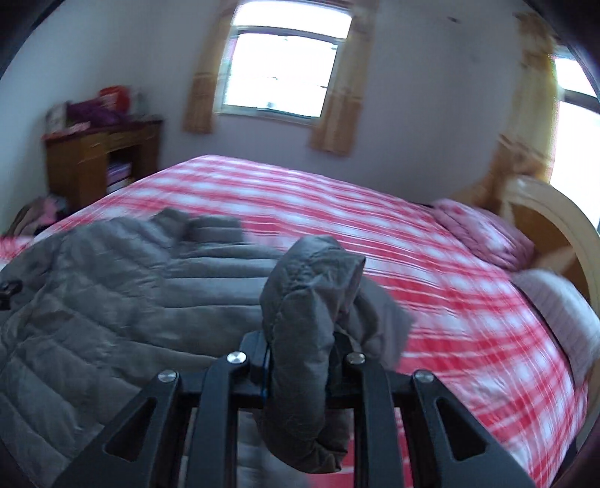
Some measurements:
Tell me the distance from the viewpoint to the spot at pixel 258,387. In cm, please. 7 cm.
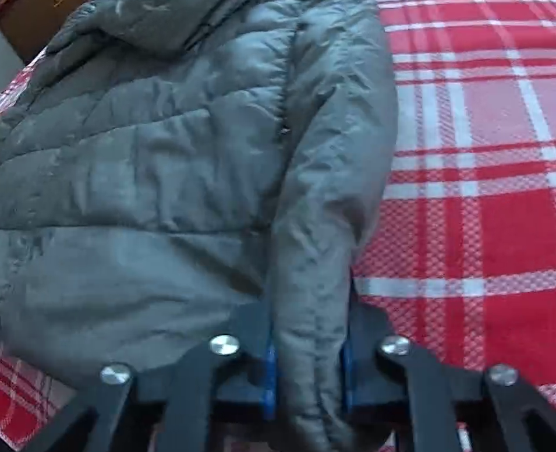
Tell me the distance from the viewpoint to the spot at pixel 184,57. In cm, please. 23 cm.
